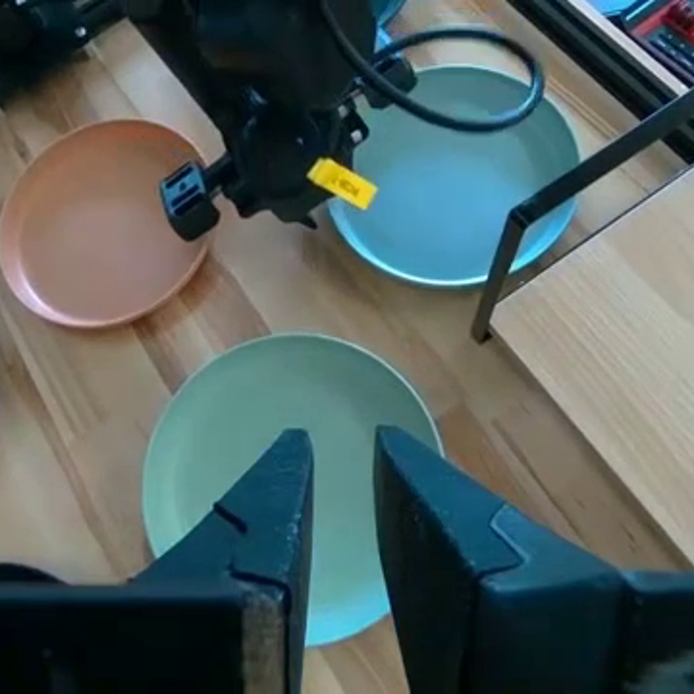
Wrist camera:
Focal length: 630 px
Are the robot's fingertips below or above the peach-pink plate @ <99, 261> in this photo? below
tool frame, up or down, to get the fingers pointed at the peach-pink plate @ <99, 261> down
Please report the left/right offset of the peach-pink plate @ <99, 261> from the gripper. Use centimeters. 16.4 left
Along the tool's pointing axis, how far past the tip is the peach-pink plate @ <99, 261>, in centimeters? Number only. 41.1
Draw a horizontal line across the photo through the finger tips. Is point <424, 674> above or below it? below
